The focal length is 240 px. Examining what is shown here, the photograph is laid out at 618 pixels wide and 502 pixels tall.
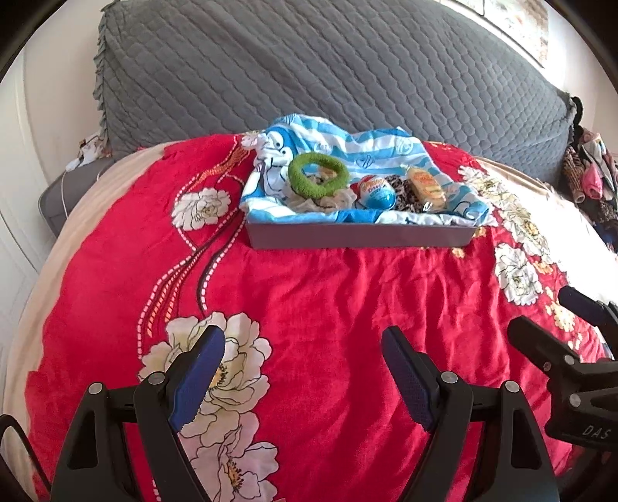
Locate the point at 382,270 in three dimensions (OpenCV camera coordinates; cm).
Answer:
(8.8, 0.6, 26.3)

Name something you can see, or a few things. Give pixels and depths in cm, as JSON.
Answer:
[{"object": "blue egg", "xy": [377, 191], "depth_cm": 28.9}, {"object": "yellow packet", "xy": [427, 187], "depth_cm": 29.5}]

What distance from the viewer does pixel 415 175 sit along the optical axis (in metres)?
0.318

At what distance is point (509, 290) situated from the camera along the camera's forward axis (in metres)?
0.229

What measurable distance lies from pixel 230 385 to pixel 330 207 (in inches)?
8.29

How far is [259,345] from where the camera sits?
0.203m

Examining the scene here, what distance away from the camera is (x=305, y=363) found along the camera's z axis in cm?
19.2

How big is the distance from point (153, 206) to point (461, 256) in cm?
45.1

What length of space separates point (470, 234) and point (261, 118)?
0.576 metres

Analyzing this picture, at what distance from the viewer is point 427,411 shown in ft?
0.198

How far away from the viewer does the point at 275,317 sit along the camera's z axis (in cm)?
22.1

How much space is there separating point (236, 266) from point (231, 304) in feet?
0.157

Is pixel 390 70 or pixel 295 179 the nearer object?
pixel 295 179

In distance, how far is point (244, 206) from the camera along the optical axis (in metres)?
0.248

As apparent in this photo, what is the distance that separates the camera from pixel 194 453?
126 mm

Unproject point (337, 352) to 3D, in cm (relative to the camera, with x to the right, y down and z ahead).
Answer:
(2.8, 7.8, 20.1)

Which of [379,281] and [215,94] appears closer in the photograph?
[379,281]
